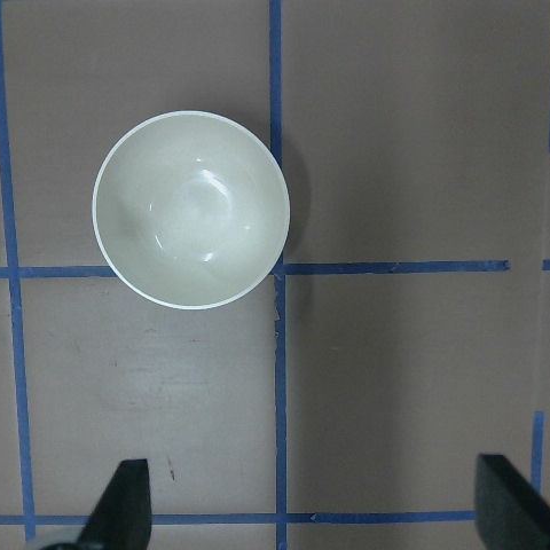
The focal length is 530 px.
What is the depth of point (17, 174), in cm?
47.1
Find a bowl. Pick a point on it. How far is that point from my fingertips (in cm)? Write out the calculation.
Where the fingertips would meet: pixel (308, 467), depth ≈ 16.0 cm
Bowl: pixel (191, 203), depth ≈ 46.9 cm
Ahead = object depth − fingertip depth = 46.9 − 16.0 = 30.9 cm
Right of the fingertips ≈ -7.9 cm
Down from the fingertips ≈ -12.3 cm
Total distance = √(ahead² + right² + down²) = √(30.9² + (-7.9)² + (-12.3)²) = 34.2 cm
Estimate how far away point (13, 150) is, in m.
0.47
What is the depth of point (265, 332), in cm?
48.9
